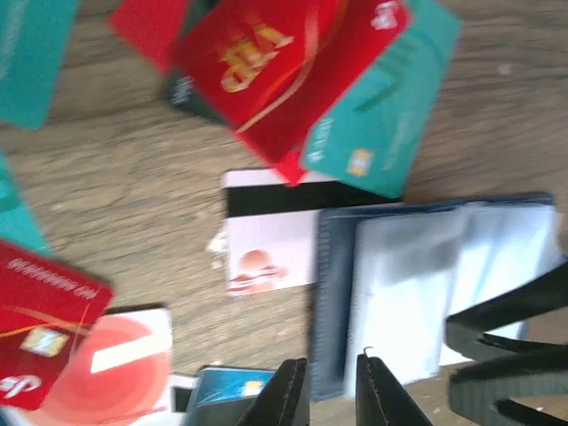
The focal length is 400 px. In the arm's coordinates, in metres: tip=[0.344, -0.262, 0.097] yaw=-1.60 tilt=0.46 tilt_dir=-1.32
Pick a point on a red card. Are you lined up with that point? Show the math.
Red card: pixel (148, 19)
Where the gripper would land: (244, 262)
Offset right in the image ≈ -0.026 m
Offset up in the image ≈ 0.090 m
Image right, in the arm's axes = (cos(yaw), sin(yaw)) = (cos(-1.60), sin(-1.60)) = (-0.029, -1.000)
Image up, in the arm's axes = (-sin(yaw), cos(yaw)) = (1.000, -0.029)
Move = offset right × image right + offset up × image up = -0.026 × (-0.029, -1.000) + 0.090 × (1.000, -0.029) = (0.091, 0.023) m
Target = tip + move = (0.344, -0.262) + (0.091, 0.023) = (0.435, -0.239) m
Length of the move = √(0.091² + 0.023²) = 0.094 m
Lined up (within 0.02 m)? 0.094 ≥ 0.02, so no
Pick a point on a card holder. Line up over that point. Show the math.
Card holder: pixel (337, 224)
Where the gripper would land: (244, 262)
Offset right in the image ≈ 0.043 m
Offset up in the image ≈ 0.011 m
Image right, in the arm's axes = (cos(yaw), sin(yaw)) = (cos(-1.60), sin(-1.60)) = (-0.029, -1.000)
Image up, in the arm's axes = (-sin(yaw), cos(yaw)) = (1.000, -0.029)
Move = offset right × image right + offset up × image up = 0.043 × (-0.029, -1.000) + 0.011 × (1.000, -0.029) = (0.010, -0.043) m
Target = tip + move = (0.344, -0.262) + (0.010, -0.043) = (0.354, -0.305) m
Length of the move = √(0.010² + (-0.043)²) = 0.044 m
Lined up to begin with (within 0.02 m)? 0.044 ≥ 0.02, so no
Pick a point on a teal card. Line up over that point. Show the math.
Teal card: pixel (364, 142)
Where the gripper would land: (244, 262)
Offset right in the image ≈ 0.056 m
Offset up in the image ≈ 0.047 m
Image right, in the arm's axes = (cos(yaw), sin(yaw)) = (cos(-1.60), sin(-1.60)) = (-0.029, -1.000)
Image up, in the arm's axes = (-sin(yaw), cos(yaw)) = (1.000, -0.029)
Move = offset right × image right + offset up × image up = 0.056 × (-0.029, -1.000) + 0.047 × (1.000, -0.029) = (0.045, -0.057) m
Target = tip + move = (0.344, -0.262) + (0.045, -0.057) = (0.389, -0.319) m
Length of the move = √(0.045² + (-0.057)²) = 0.073 m
Lined up to begin with (within 0.02 m)? 0.073 ≥ 0.02, so no
